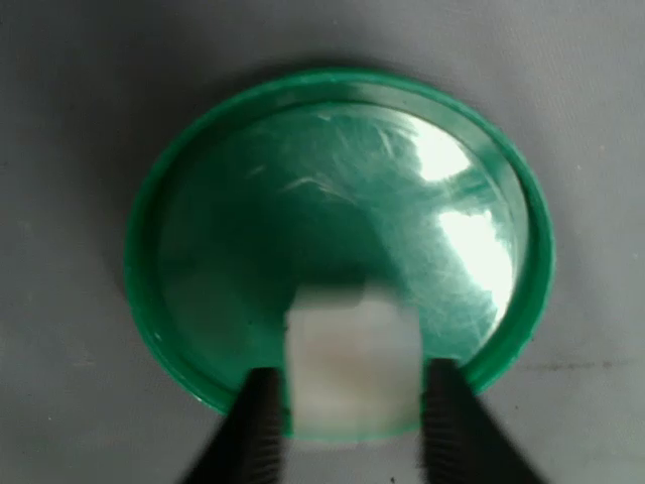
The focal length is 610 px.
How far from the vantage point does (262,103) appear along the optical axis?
121 millimetres

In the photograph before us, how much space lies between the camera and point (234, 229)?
0.436ft

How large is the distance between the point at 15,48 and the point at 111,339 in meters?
0.067

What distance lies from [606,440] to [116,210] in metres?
0.138

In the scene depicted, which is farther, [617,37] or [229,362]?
[229,362]

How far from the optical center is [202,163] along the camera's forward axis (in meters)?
0.127

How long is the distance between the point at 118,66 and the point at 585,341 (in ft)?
0.406

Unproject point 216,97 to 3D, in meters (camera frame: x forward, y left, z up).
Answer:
(0.125, 0.022, 0.030)

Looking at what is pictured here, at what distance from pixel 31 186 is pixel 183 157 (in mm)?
32

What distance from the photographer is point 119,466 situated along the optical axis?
0.542 ft

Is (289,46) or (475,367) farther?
(475,367)

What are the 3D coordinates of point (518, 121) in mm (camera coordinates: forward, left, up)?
(128, -40, 25)

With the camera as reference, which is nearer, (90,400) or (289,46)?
(289,46)

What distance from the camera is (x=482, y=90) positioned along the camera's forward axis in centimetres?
12.5

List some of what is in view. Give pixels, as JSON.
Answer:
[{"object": "small white boxy plastic terminal", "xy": [353, 367]}, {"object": "flat round dark-green plastic lid", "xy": [338, 242]}]

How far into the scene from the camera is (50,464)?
0.164 m

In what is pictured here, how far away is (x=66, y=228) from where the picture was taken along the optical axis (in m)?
0.133

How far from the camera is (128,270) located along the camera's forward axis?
0.445 feet
